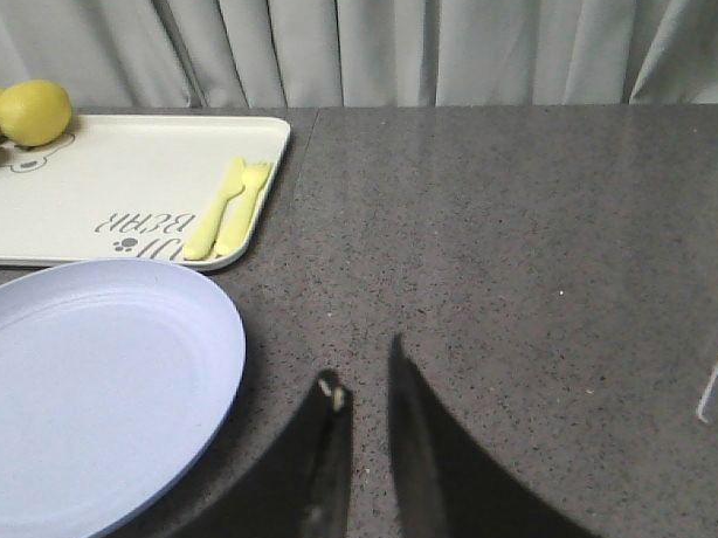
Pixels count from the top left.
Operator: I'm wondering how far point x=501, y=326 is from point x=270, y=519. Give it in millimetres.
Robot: ~359 millimetres
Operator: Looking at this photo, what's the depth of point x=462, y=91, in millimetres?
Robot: Depth: 685 millimetres.
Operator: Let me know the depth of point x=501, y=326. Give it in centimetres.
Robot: About 40.9 centimetres from the camera.
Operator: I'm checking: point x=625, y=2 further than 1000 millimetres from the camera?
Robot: no
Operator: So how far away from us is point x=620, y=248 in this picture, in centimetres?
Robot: Its depth is about 47.1 centimetres.
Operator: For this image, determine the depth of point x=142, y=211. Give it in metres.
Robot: I'd estimate 0.534 metres.
